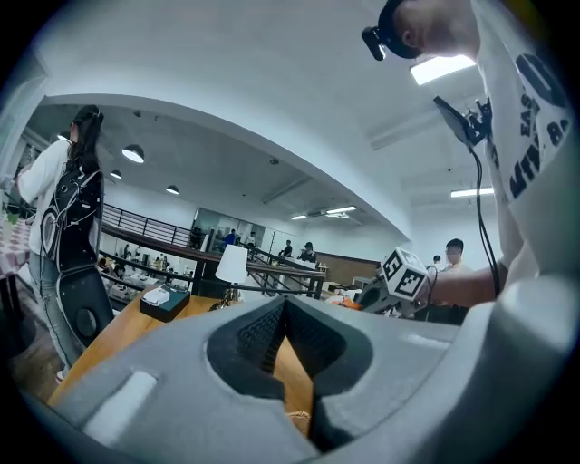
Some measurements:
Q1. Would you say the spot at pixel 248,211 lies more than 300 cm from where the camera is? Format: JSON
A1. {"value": true}

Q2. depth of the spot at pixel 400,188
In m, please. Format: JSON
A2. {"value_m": 2.981}

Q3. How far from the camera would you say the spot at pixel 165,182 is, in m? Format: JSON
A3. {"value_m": 4.176}

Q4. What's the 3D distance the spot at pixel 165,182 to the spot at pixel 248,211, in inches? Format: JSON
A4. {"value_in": 145.1}

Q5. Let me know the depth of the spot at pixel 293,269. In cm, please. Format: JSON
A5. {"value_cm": 140.2}

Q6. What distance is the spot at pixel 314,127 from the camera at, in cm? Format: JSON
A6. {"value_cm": 156.3}

